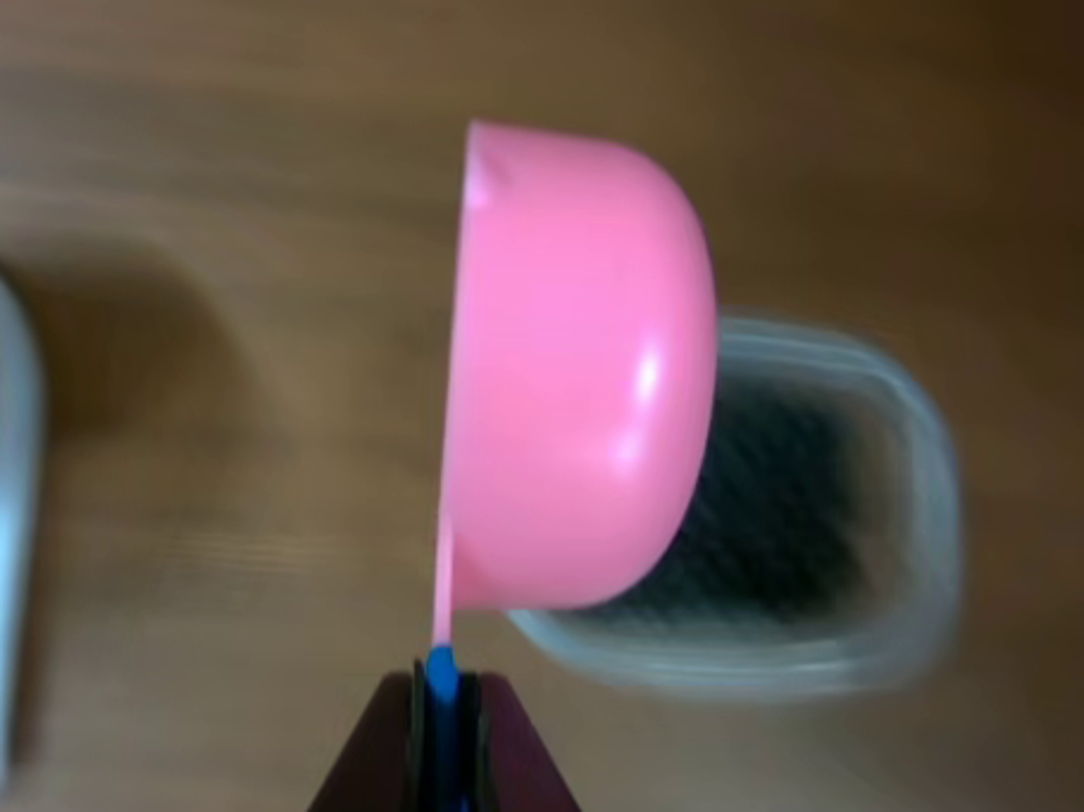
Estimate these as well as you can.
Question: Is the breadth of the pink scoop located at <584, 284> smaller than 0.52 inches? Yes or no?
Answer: no

